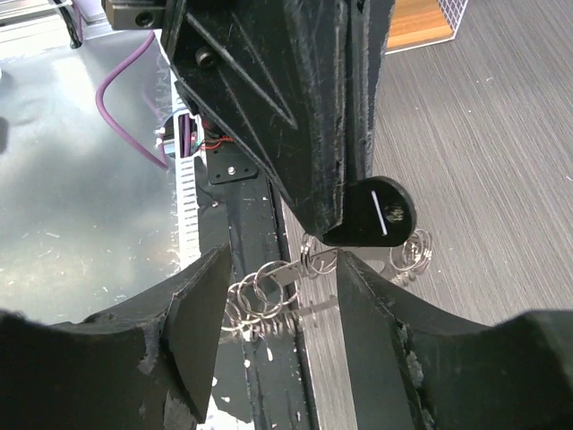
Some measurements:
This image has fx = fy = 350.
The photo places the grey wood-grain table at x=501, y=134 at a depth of nineteen inches.
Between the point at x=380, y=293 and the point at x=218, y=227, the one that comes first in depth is the point at x=380, y=293.
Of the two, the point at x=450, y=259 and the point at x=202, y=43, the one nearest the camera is the point at x=202, y=43.
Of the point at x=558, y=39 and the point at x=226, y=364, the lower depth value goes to the point at x=226, y=364.
